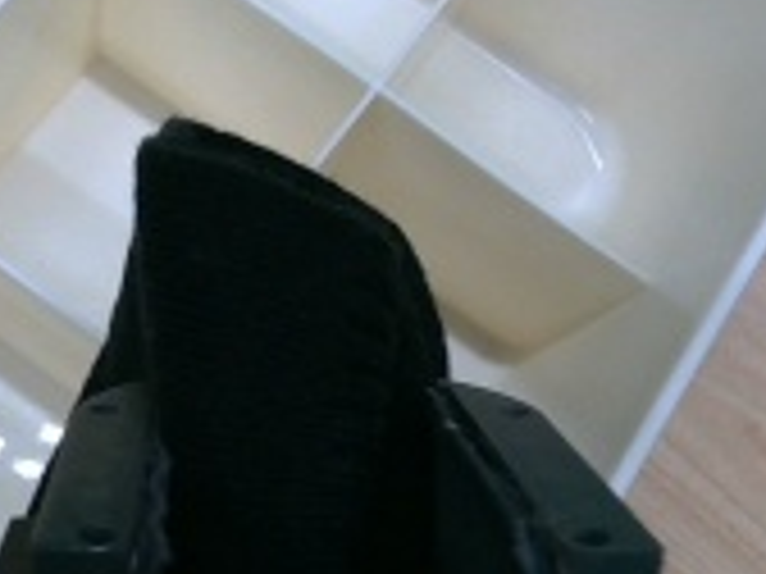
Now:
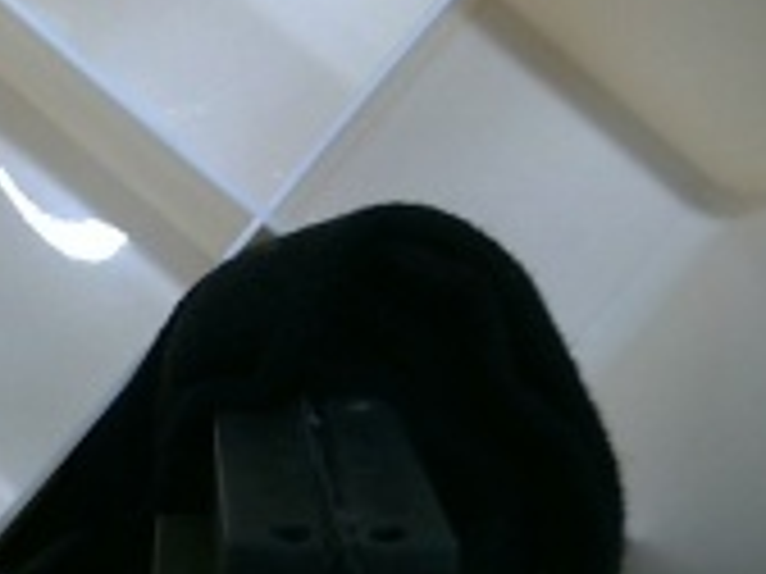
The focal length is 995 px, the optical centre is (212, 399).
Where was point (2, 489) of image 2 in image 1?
out of view
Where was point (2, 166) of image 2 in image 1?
out of view
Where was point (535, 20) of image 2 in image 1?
hidden
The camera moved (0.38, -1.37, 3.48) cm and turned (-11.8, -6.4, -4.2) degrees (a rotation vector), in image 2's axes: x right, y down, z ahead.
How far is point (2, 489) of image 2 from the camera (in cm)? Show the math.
Match in image 1: out of view, so can't triangulate
Estimated depth ≈ 15.9 cm
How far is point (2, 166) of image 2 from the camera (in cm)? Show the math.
Match in image 1: out of view, so can't triangulate
Estimated depth ≈ 15.9 cm
